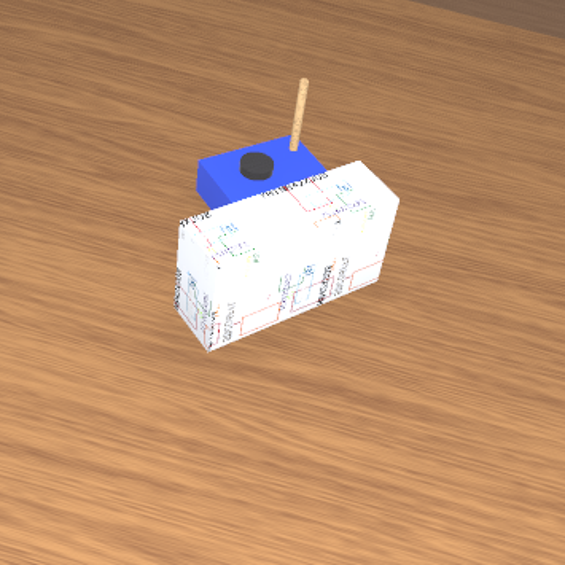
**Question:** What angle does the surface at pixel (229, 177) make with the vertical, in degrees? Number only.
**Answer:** 90

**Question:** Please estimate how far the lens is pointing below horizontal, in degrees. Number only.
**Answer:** 45

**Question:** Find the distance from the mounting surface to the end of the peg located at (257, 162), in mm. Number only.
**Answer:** 6

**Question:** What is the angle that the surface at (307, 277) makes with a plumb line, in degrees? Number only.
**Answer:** 0

